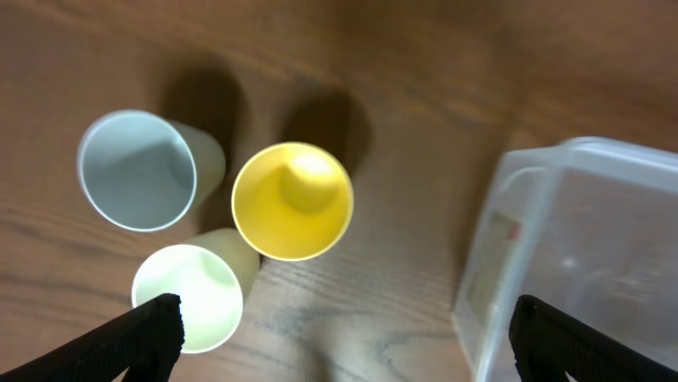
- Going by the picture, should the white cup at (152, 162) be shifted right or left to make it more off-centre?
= left
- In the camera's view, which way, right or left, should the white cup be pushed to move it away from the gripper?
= left
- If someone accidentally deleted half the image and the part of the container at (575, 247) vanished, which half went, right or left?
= right
